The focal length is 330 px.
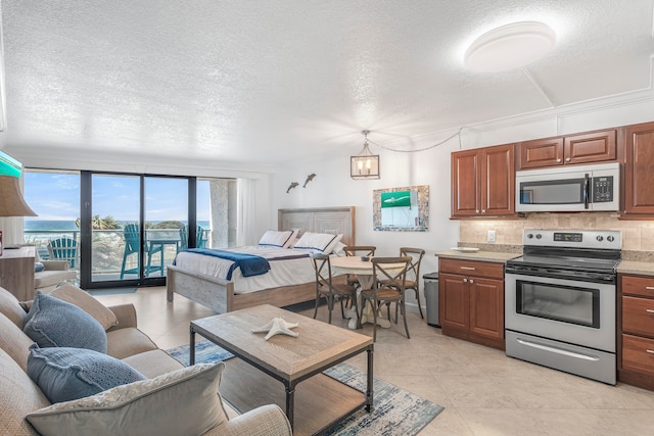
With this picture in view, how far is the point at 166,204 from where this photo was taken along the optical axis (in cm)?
636

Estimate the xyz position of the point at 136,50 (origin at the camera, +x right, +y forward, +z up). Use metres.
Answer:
(-1.25, 2.17, 1.10)

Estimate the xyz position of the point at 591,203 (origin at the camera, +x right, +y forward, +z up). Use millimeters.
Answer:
(2320, 2902, 126)

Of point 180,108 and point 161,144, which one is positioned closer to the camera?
point 180,108

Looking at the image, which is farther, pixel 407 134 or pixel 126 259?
pixel 126 259

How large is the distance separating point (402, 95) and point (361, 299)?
7.20 feet

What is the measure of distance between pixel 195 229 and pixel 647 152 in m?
6.58

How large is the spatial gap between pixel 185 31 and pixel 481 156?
9.92 feet

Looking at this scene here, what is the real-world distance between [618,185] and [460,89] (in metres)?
1.54

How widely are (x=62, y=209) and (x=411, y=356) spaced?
241 inches

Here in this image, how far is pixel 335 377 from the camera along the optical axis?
264cm

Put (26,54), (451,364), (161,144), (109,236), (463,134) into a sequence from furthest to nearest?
(109,236)
(161,144)
(463,134)
(451,364)
(26,54)

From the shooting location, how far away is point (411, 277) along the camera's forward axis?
15.4ft

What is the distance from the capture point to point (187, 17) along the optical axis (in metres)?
1.82

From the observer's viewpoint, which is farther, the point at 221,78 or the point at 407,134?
the point at 407,134

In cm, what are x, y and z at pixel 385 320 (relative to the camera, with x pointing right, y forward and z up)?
(71, 397, -123)

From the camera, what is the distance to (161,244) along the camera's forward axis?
638cm

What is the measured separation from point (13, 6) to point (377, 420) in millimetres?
3092

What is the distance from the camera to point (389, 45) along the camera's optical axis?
2111mm

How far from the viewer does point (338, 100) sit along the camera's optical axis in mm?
3117

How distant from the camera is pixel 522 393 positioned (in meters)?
2.42

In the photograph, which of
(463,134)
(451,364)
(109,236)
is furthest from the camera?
(109,236)

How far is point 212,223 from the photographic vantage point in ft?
23.1
